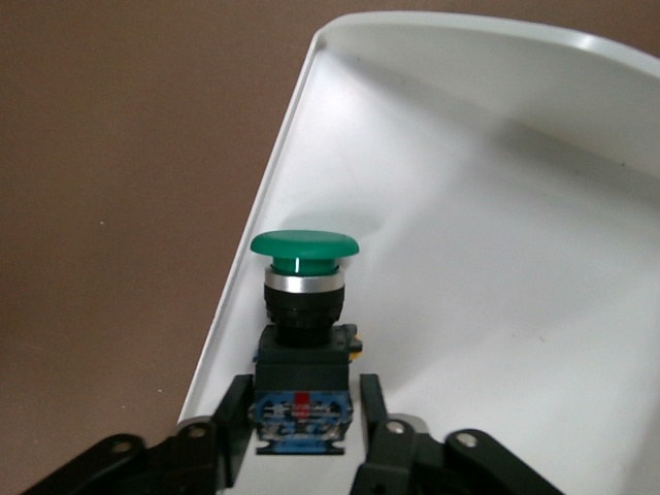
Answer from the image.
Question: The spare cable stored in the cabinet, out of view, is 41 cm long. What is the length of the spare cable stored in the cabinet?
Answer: 41 cm

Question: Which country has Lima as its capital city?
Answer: Peru

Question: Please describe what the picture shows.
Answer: The picture shows a green-capped push button between two black gripper fingers, above a white tray-like container on a brown surface.

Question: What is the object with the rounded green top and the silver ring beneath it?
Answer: It is a push button with a mushroom-shaped head.

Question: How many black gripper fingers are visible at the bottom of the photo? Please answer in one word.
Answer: Two

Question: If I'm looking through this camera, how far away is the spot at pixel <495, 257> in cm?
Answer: 19.8

